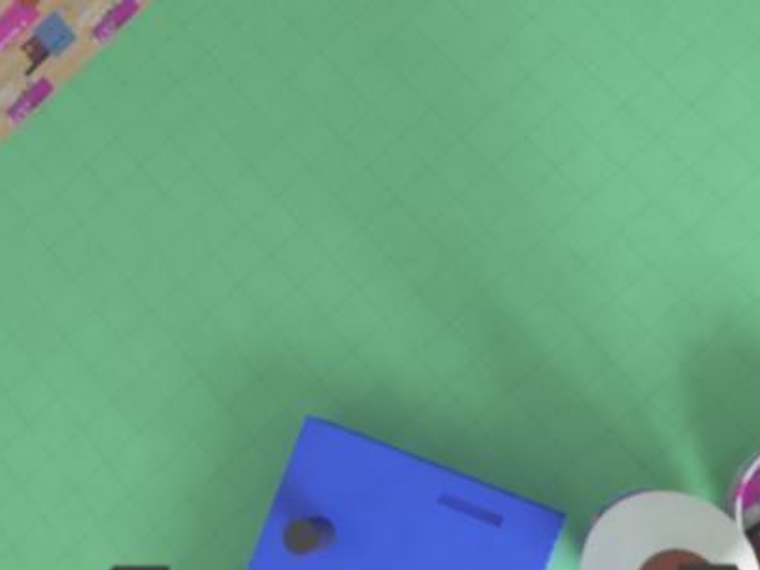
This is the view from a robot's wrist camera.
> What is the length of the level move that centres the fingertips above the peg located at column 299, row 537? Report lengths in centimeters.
12.0 centimeters
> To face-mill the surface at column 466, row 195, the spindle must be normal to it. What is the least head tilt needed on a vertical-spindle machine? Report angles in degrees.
0 deg
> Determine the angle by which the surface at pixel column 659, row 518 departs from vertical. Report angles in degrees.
27 deg
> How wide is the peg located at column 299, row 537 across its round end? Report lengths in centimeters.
1.8 centimeters
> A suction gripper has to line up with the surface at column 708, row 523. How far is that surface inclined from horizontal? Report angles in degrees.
63 deg
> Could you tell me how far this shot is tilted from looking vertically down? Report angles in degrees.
18 deg
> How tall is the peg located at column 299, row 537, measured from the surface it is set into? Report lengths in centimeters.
3.6 centimeters
